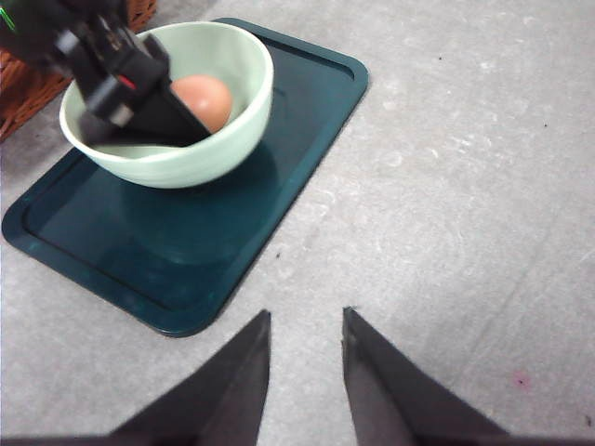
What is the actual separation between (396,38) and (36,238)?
335 millimetres

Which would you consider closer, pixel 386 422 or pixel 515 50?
pixel 386 422

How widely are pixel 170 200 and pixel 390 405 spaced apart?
9.75 inches

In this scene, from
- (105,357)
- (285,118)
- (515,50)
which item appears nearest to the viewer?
(105,357)

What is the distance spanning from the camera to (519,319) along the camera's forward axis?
10.03 inches

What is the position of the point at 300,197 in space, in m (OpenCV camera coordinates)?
(-0.003, -0.017, 0.298)

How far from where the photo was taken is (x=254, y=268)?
10.65 inches

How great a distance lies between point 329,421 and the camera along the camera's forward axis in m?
0.23

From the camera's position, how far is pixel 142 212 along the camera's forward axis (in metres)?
0.29

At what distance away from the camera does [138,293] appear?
255 mm

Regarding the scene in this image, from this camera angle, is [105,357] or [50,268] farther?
[50,268]

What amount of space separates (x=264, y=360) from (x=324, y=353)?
5.68 inches

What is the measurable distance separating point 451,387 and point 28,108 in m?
0.35

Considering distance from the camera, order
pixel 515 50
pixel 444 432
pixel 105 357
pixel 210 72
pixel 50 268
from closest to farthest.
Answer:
pixel 444 432 < pixel 105 357 < pixel 50 268 < pixel 210 72 < pixel 515 50

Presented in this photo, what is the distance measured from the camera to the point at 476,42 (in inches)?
15.23

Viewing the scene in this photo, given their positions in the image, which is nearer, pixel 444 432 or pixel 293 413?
pixel 444 432

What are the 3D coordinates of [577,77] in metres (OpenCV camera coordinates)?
(0.235, -0.125, 0.364)

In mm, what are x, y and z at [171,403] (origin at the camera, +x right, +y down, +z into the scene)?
(-24, 33, 76)

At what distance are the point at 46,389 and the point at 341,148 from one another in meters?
0.24

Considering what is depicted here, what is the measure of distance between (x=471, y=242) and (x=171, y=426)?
250 millimetres

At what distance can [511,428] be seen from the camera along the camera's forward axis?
224 millimetres

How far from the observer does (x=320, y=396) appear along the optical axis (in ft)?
0.76

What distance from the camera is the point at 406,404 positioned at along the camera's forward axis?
0.246 feet
